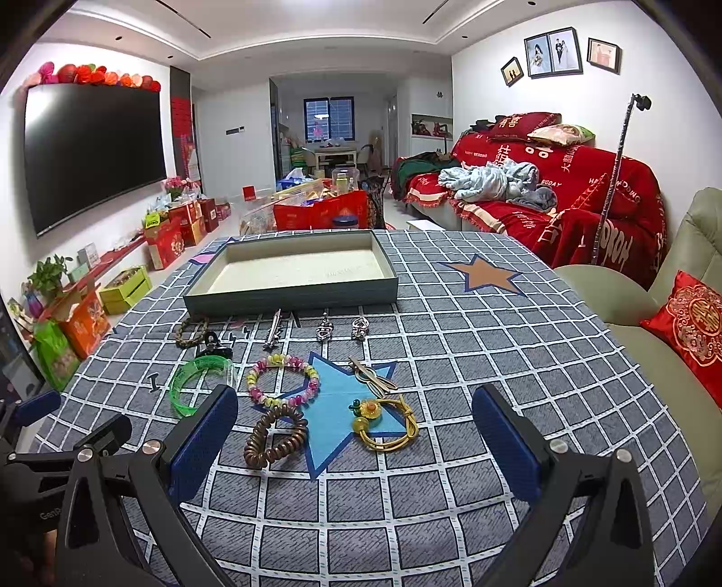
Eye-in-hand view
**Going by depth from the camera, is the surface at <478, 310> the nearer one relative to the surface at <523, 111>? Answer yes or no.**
Yes.

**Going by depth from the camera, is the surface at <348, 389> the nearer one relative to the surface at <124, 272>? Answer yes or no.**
Yes.

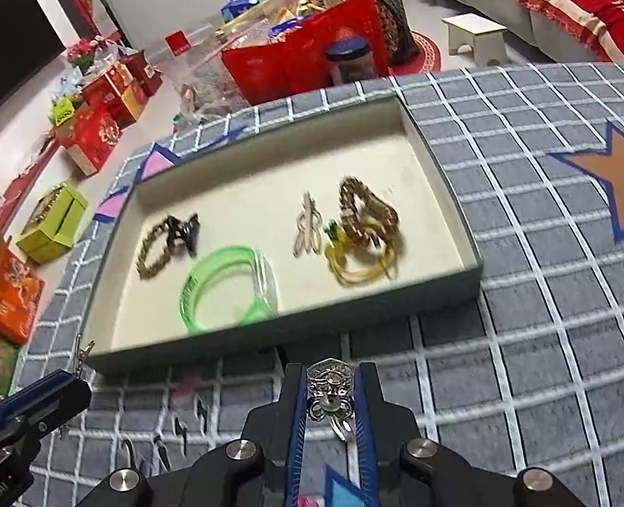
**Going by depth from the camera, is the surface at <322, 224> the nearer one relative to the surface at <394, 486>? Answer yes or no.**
No.

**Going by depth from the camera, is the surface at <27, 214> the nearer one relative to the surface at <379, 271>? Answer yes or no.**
No.

